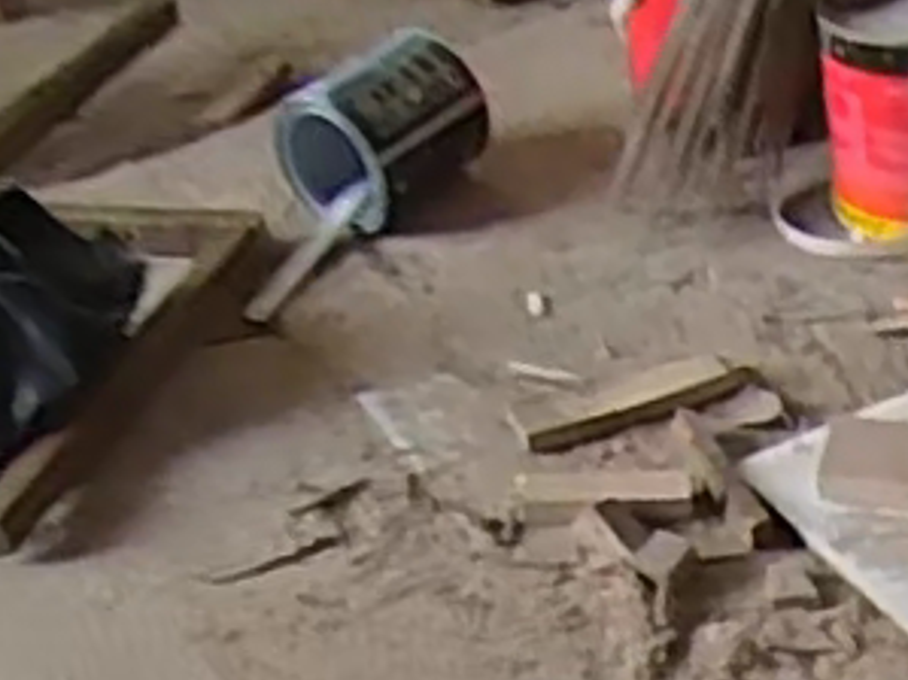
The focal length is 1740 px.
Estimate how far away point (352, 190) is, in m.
1.241
